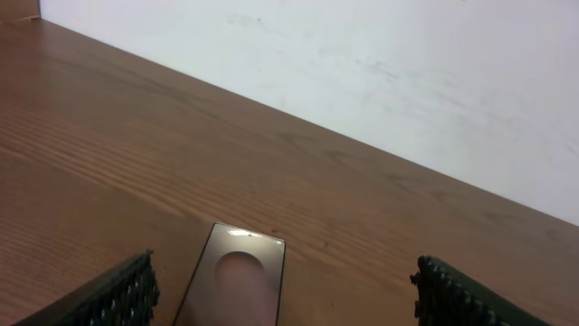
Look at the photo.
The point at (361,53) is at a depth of 22 inches.
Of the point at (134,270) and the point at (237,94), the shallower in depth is the point at (134,270).
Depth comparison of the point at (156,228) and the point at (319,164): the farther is the point at (319,164).
